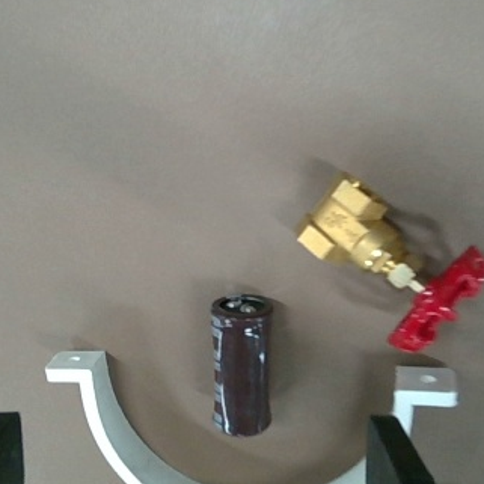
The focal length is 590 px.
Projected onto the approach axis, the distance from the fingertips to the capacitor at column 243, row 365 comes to 10.1 cm.
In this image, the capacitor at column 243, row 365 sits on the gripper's right.
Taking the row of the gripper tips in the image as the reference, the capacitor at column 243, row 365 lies above it.
